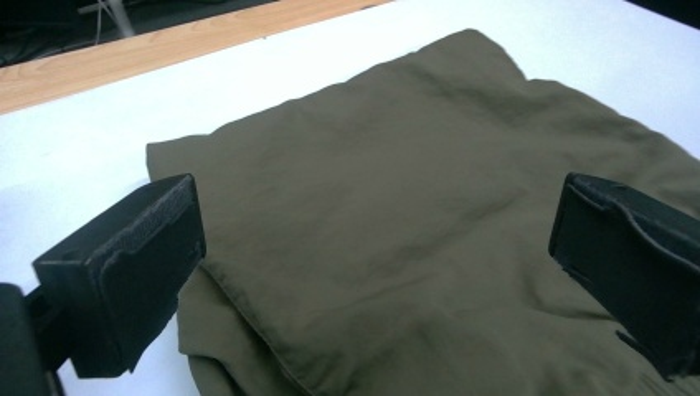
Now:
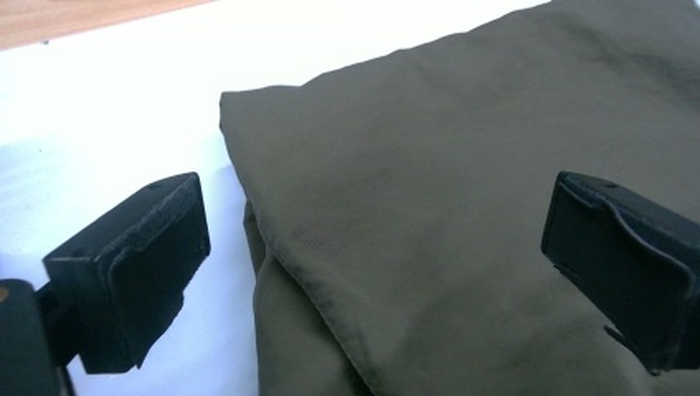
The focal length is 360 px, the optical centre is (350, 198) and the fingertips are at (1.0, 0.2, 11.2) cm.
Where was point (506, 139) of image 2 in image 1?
[372, 158]
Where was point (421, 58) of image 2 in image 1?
[306, 105]
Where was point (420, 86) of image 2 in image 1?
[305, 126]
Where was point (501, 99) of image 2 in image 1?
[368, 130]
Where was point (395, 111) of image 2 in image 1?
[284, 146]
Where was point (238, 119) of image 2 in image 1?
[160, 162]
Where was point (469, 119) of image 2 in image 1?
[344, 147]
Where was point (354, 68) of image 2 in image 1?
[253, 117]
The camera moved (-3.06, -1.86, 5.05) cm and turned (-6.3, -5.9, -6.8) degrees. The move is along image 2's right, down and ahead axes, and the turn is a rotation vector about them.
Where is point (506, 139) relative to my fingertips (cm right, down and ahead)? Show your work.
Same point in image 1: (372, 158)
Lens distortion: small
With the camera's turn undone = (372, 158) rotated by (6.3, 5.9, 6.8) degrees = (417, 122)
Parallax in x = 417 - 506 = -89 px
Pixels from centre = 417 - 350 = 67 px
Depth = (focal length * move right - pixels from centre * move ahead) / parallax = (360 * (-3.06) - 67 * 5.05) / (-89) = (-1101.6 - 338.35) / (-89) = -1439.95 / (-89) = 16.2 cm
Right of the camera = (x - centre x) * depth / focal length = (506 - 350) * 16.2 / 360 = 7.0 cm
Down from the camera = (y - centre y) * depth / focal length = (139 - 198) * 16.2 / 360 = -2.7 cm
From the fingertips = (right, down, depth) - fingertips = (7.0, -2.7, 16.2) - (1.0, 0.2, 11.2) = (6.0, -2.9, 5.0) cm
Would the fingertips close on that exact spot? no
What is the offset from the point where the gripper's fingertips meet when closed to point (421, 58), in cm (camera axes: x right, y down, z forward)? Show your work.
Same point in image 1: (306, 105)
Lens distortion: small
With the camera's turn undone = (306, 105) rotated by (6.3, 5.9, 6.8) degrees = (356, 60)
Parallax in x = 356 - 421 = -65 px
Pixels from centre = 356 - 350 = 6 px
Depth = (focal length * move right - pixels from centre * move ahead) / parallax = (360 * (-3.06) - 6 * 5.05) / (-65) = (-1101.6 - 30.3) / (-65) = -1131.9 / (-65) = 17.4 cm
Right of the camera = (x - centre x) * depth / focal length = (421 - 350) * 17.4 / 360 = 3.4 cm
Down from the camera = (y - centre y) * depth / focal length = (58 - 198) * 17.4 / 360 = -6.8 cm
From the fingertips = (right, down, depth) - fingertips = (3.4, -6.8, 17.4) - (1.0, 0.2, 11.2) = (2.4, -7.0, 6.2) cm
Would the fingertips close on that exact spot? no
